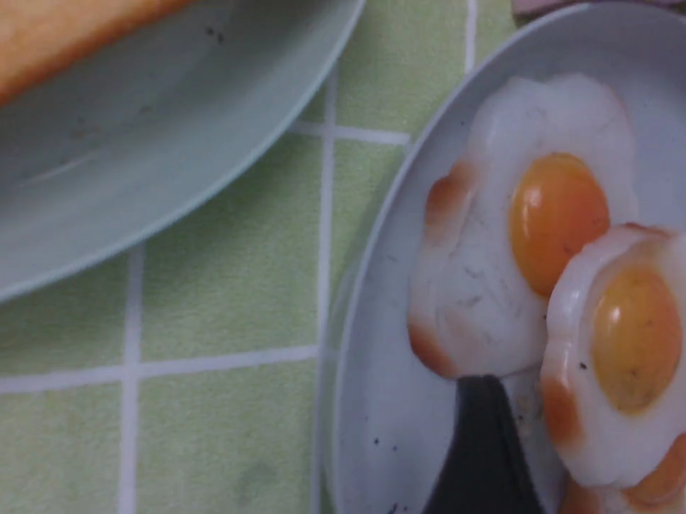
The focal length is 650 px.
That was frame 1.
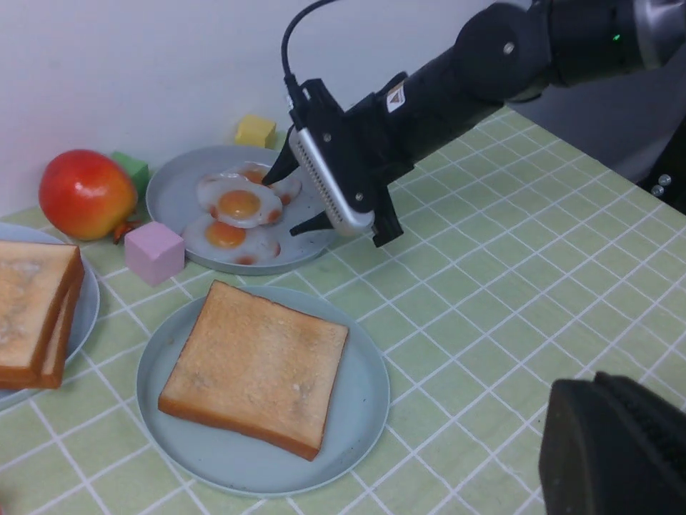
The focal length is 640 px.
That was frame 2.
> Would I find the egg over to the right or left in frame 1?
Right.
